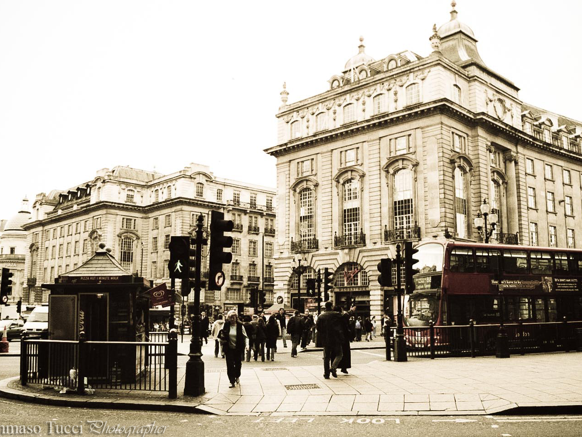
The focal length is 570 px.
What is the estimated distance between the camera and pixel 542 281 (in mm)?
22885

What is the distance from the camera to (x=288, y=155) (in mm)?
49292

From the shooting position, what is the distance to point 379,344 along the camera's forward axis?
29164 millimetres

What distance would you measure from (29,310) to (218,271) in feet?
156

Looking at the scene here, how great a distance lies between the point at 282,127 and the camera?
5021 centimetres

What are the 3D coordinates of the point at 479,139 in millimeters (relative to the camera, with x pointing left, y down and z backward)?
(-14215, -5912, -42557)

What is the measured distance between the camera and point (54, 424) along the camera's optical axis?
327 inches

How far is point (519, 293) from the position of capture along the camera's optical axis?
73.2 feet

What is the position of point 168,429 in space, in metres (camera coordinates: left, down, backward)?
(1.71, 2.95, -7.97)

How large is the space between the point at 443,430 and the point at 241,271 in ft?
206

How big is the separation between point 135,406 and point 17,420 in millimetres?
1851

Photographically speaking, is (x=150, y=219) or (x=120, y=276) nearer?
(x=120, y=276)

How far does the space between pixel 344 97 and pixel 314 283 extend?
23137mm

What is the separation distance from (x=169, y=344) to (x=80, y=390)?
192cm

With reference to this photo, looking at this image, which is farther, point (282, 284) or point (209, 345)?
point (282, 284)

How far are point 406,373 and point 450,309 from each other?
25.2ft

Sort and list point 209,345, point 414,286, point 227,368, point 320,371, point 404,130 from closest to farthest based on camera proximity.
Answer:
point 227,368 → point 320,371 → point 414,286 → point 209,345 → point 404,130

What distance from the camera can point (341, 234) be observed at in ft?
146

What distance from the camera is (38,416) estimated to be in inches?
352

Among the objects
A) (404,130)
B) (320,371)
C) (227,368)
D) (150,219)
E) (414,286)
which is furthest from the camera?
(150,219)

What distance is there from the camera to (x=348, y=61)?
51.5 m

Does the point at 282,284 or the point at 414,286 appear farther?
the point at 282,284

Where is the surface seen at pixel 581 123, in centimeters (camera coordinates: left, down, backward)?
(-3436, -1123, -6664)
